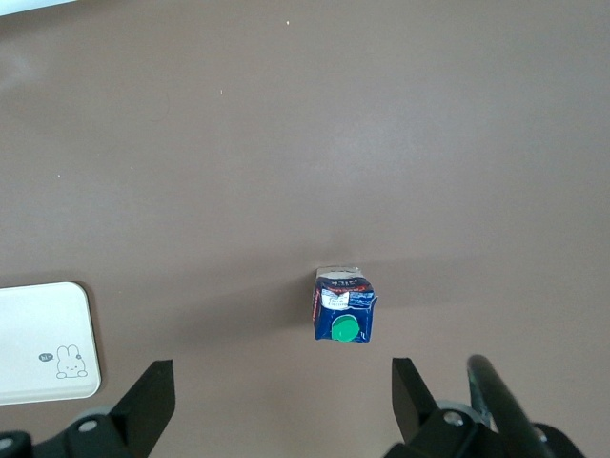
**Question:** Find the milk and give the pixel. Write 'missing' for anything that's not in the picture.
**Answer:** (x=342, y=310)

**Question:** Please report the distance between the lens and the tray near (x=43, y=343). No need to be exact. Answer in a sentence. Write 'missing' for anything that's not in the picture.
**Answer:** The depth is 0.68 m.

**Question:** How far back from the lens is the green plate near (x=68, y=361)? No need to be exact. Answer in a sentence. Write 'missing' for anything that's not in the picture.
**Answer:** missing

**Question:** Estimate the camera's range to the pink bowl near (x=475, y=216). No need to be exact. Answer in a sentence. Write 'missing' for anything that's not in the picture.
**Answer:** missing

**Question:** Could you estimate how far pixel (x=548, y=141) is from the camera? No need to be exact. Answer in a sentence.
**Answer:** I'd estimate 0.60 m.

